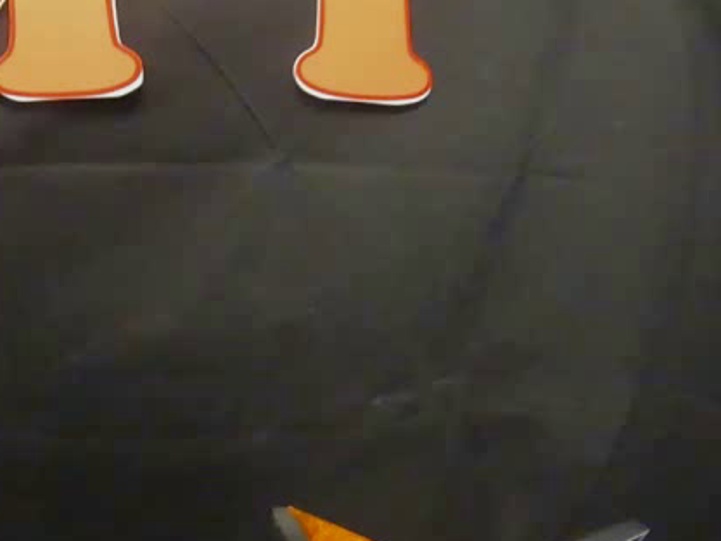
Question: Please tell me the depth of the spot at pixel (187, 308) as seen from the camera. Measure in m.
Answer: Approximately 0.637 meters.

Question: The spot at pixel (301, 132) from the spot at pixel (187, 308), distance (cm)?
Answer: Approximately 26.8 centimeters.

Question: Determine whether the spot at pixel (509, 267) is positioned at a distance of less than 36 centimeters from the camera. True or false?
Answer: False.

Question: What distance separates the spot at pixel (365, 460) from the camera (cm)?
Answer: Approximately 80.4 centimeters.

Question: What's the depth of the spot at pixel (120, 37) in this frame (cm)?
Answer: Approximately 51.7 centimeters.

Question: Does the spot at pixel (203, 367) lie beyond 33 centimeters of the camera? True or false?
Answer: True.

